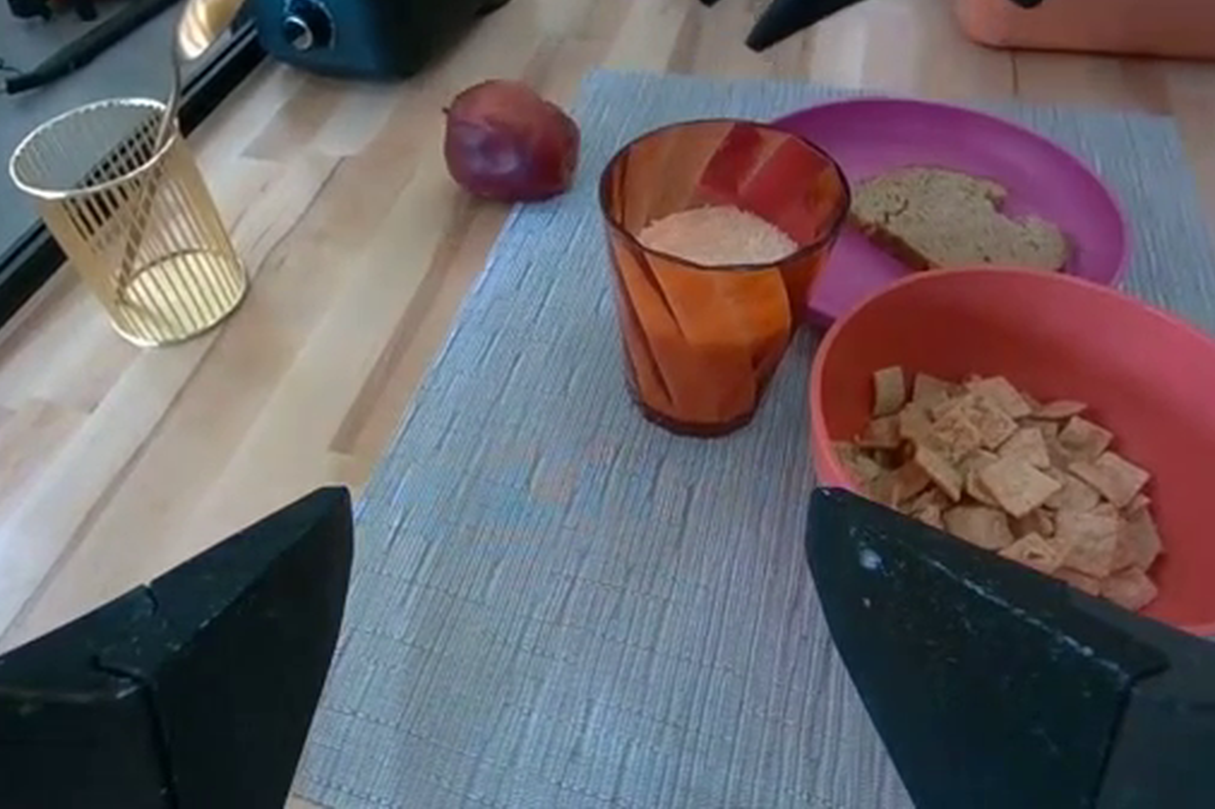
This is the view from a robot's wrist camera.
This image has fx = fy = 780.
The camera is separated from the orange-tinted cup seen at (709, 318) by 11 inches.
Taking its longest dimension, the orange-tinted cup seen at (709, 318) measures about 5 inches.
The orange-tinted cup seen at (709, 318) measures 3 inches across.
